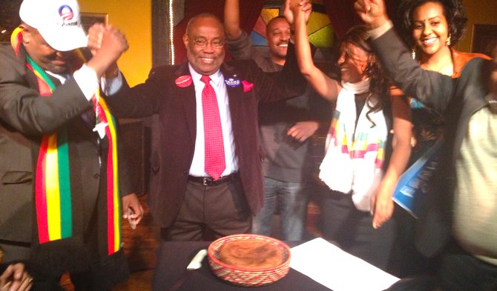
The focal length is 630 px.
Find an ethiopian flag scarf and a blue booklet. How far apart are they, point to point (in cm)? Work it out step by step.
Ethiopian flag scarf: pixel (60, 174), depth ≈ 241.7 cm
Blue booklet: pixel (417, 181), depth ≈ 251.9 cm
Gap across the image ≈ 139.6 cm
Depth gap = 251.9 - 241.7 = 10.2 cm
Distance = √(gap across the image² + depth gap²) = √(139.6² + 10.2²) = 140.0 cm
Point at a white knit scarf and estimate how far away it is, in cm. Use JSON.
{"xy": [354, 148], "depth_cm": 275.2}
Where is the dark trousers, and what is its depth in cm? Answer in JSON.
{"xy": [211, 212], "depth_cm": 279.4}
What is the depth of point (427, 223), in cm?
244.5
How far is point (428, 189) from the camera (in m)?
2.489
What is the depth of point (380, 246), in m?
2.749
